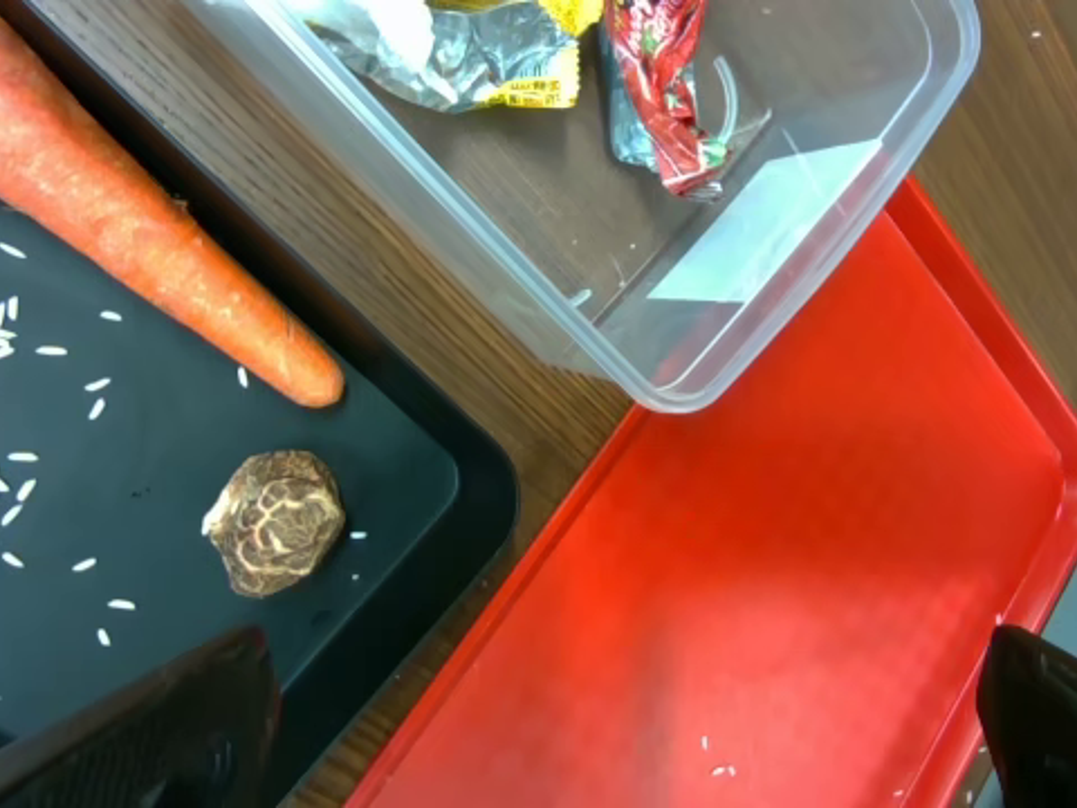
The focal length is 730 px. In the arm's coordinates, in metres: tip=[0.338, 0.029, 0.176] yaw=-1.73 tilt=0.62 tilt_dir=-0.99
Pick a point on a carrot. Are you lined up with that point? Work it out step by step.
Carrot: pixel (7, 131)
Where the gripper would land, going straight down: (387, 472)
Gap right in the picture ~ -0.096 m
Gap up in the picture ~ 0.095 m
Picture right, in the arm's axes = (cos(yaw), sin(yaw)) = (cos(-1.73), sin(-1.73)) = (-0.159, -0.987)
Picture up, in the arm's axes = (-sin(yaw), cos(yaw)) = (0.987, -0.159)
Move = gap right * picture right + gap up * picture up = -0.096 * (-0.159, -0.987) + 0.095 * (0.987, -0.159) = (0.109, 0.080) m
Goal = tip + move = (0.338, 0.029) + (0.109, 0.080) = (0.447, 0.109) m
Length of the move = sqrt(0.109**2 + 0.080**2) = 0.135 m
Lined up (within 0.02 m)? 0.135 >= 0.02, so no
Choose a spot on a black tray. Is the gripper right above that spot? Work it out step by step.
Black tray: pixel (131, 470)
Where the gripper would land, going straight down: (387, 472)
Gap right in the picture ~ -0.077 m
Gap up in the picture ~ 0.005 m
Picture right, in the arm's axes = (cos(yaw), sin(yaw)) = (cos(-1.73), sin(-1.73)) = (-0.159, -0.987)
Picture up, in the arm's axes = (-sin(yaw), cos(yaw)) = (0.987, -0.159)
Move = gap right * picture right + gap up * picture up = -0.077 * (-0.159, -0.987) + 0.005 * (0.987, -0.159) = (0.017, 0.075) m
Goal = tip + move = (0.338, 0.029) + (0.017, 0.075) = (0.355, 0.104) m
Length of the move = sqrt(0.017**2 + 0.075**2) = 0.077 m
Lined up (within 0.02 m)? 0.077 >= 0.02, so no
